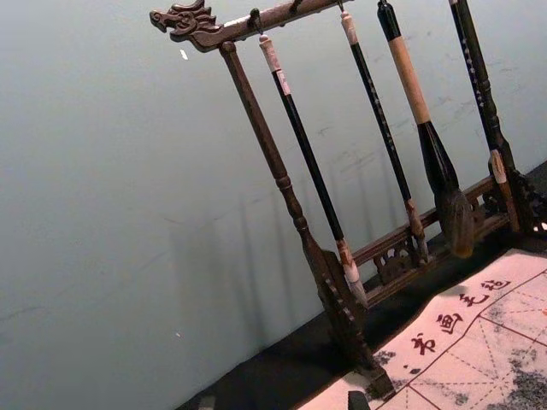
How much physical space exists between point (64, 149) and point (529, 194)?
16.52 inches

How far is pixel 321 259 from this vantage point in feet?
0.81

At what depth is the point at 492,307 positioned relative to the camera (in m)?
0.27

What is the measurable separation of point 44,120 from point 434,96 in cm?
44.2

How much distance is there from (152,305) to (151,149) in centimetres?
15.1

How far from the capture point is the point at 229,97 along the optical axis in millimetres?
341

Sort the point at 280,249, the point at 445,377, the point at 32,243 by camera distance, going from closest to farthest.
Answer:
1. the point at 445,377
2. the point at 32,243
3. the point at 280,249

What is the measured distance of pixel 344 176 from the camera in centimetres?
38.6

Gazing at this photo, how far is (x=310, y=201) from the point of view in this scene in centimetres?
36.8

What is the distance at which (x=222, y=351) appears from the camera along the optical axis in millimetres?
351

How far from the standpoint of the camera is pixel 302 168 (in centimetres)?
36.4

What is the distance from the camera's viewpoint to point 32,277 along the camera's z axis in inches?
11.66

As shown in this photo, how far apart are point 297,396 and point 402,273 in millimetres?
134

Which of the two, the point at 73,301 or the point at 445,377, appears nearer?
the point at 445,377

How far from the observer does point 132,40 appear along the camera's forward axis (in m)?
0.31

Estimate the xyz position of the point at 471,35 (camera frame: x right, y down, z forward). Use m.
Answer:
(0.168, -0.140, 0.284)

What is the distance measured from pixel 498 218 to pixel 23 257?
16.80 inches

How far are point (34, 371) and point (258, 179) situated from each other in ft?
0.89

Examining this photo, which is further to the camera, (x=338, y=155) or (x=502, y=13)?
(x=502, y=13)

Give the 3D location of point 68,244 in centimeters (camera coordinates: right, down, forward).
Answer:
(-18.7, 4.1, 30.4)

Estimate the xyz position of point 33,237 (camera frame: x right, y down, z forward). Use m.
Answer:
(-0.213, 0.033, 0.295)

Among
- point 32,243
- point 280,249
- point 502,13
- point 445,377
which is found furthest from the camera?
point 502,13

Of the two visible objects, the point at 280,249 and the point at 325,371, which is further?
the point at 280,249
